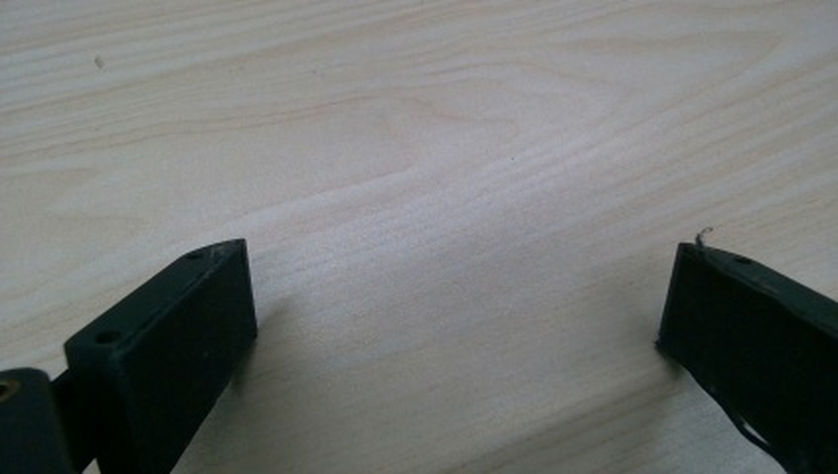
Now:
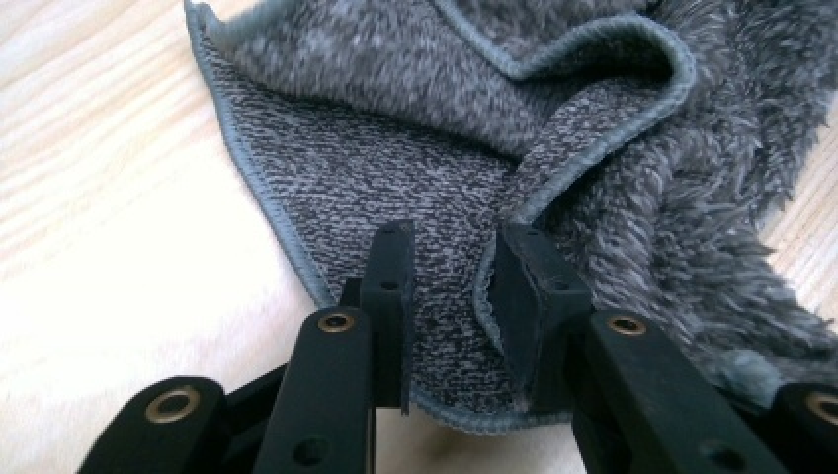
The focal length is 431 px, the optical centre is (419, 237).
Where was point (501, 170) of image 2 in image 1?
out of view
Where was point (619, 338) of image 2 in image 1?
on the gripper
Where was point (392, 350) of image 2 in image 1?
on the gripper
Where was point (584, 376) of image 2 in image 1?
on the gripper
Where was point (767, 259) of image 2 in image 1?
out of view
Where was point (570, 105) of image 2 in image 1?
out of view
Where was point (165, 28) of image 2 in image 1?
out of view
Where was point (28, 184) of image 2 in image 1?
out of view
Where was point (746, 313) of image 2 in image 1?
out of view
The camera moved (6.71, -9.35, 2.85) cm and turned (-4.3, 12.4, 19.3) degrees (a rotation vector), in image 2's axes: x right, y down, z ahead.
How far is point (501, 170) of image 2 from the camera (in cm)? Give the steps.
Same point in image 1: out of view, so can't triangulate
Estimated depth: about 11.3 cm
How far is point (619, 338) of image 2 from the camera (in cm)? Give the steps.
Same point in image 1: it moves with the camera, so can't triangulate
Estimated depth: about 6.6 cm
